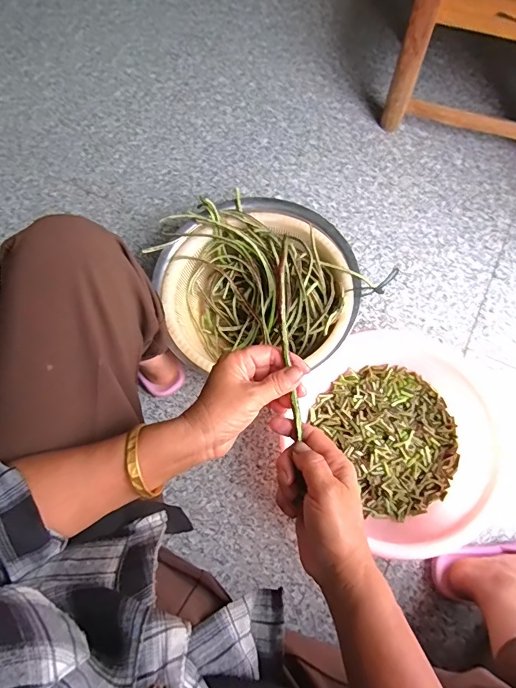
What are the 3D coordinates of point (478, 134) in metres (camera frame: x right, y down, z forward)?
(0.485, -0.461, 0.892)

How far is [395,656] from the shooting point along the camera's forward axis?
0.861ft

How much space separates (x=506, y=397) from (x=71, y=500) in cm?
69.5

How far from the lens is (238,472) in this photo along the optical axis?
0.691m

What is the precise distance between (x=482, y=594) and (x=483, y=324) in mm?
442

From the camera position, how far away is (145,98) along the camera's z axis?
3.227 ft

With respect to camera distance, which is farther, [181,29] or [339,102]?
[181,29]

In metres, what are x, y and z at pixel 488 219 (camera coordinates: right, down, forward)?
(0.470, -0.254, 0.828)

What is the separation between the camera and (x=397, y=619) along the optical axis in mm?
273

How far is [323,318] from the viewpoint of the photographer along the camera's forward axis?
0.656m

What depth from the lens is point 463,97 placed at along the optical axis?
94.2 cm

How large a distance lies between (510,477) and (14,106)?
4.402ft

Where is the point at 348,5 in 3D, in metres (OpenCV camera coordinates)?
(0.237, -0.884, 1.060)

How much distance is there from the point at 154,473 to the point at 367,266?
63.4cm

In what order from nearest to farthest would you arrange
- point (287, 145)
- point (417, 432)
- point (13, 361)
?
point (13, 361)
point (417, 432)
point (287, 145)

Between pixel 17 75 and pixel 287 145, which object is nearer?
pixel 287 145

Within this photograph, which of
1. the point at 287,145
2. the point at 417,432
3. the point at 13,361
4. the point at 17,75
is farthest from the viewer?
the point at 17,75

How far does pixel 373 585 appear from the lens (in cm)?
28.6

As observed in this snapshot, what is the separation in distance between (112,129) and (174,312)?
1.843 ft

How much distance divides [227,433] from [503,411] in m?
0.573

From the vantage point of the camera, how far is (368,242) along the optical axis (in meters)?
0.829

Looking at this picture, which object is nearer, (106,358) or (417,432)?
(106,358)

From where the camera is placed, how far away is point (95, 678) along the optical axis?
0.218 metres
